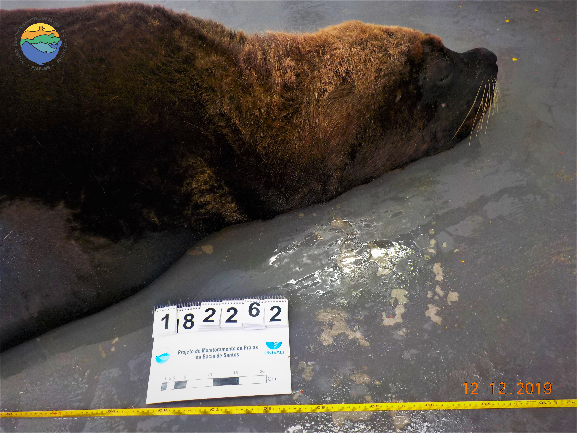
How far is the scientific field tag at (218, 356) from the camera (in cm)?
100.1
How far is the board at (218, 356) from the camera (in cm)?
100.1
